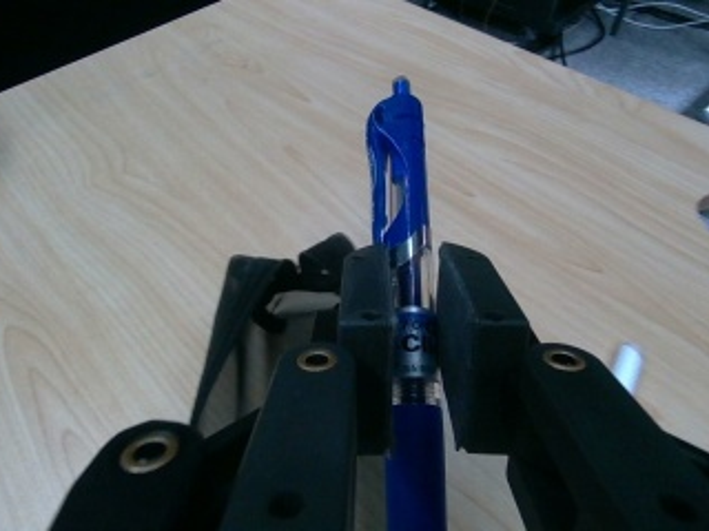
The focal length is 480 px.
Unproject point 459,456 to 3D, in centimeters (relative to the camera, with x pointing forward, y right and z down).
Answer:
(23.2, 5.1, 9.3)

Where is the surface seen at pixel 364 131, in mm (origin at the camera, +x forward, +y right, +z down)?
(393, 8, -109)

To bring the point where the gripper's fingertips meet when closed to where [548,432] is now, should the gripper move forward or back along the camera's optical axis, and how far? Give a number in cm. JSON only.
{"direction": "back", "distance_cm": 5.1}

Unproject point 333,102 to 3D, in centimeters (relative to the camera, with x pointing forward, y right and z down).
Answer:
(42.1, -1.8, -14.2)

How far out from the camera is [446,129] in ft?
1.27

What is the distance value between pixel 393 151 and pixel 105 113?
39.8 centimetres

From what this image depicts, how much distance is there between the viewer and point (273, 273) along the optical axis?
22.7 cm

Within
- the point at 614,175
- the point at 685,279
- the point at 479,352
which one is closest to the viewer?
the point at 479,352

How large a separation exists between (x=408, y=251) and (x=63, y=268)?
296mm

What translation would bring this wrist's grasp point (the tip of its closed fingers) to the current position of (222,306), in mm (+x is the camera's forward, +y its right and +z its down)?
(108, -71, 12)

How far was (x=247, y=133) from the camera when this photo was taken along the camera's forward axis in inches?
15.74

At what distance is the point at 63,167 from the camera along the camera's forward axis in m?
0.39

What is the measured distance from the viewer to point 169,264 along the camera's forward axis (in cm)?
31.9

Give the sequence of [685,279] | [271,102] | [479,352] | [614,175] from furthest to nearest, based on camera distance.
[271,102] → [614,175] → [685,279] → [479,352]

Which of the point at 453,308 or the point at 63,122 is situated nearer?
the point at 453,308

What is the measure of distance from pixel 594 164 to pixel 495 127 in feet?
0.27

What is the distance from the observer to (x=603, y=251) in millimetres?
304

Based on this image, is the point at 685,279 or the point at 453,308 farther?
the point at 685,279

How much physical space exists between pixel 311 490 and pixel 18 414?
281 mm

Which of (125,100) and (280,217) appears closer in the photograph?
(280,217)

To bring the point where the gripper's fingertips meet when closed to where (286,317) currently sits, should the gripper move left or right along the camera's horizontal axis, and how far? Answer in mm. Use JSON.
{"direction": "left", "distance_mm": 51}

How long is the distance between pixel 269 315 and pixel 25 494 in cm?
14.4

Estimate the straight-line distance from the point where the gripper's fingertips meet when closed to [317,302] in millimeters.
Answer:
168

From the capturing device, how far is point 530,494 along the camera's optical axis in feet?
0.22

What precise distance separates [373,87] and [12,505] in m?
0.39

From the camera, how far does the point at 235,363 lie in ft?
0.80

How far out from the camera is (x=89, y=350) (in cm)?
28.3
